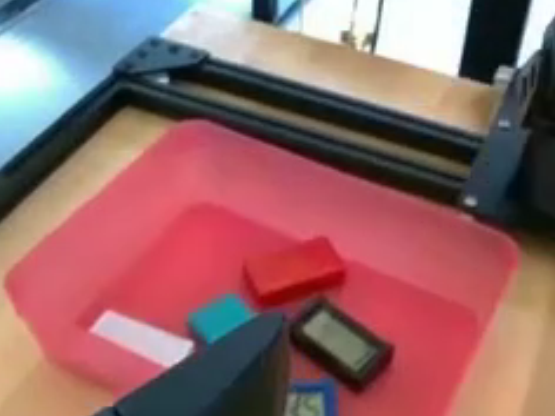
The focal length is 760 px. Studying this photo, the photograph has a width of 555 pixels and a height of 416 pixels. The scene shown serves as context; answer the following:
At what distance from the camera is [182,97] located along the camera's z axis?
2.157 ft

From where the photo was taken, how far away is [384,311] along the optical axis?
1.669 ft

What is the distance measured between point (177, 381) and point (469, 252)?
42.7cm

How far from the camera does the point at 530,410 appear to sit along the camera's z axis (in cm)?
45.3

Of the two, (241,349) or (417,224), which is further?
(417,224)

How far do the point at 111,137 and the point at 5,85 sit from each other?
1.670 metres

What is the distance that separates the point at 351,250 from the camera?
541 millimetres

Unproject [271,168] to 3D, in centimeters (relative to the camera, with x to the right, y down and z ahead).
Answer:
(-0.2, -2.8, 53.9)

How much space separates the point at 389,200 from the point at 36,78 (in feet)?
6.171

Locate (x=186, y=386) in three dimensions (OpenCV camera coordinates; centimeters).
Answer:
(-0.9, 1.9, 8.2)

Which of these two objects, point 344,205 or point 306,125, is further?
point 306,125

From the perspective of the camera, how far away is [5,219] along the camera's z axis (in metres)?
0.571

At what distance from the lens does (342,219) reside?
1.745ft

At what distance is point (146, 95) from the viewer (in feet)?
2.168

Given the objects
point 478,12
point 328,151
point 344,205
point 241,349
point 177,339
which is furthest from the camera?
point 478,12

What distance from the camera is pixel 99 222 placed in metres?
0.502

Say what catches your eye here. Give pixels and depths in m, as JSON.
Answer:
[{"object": "red tray", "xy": [95, 294], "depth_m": 0.514}]

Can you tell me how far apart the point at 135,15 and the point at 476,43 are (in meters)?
1.708
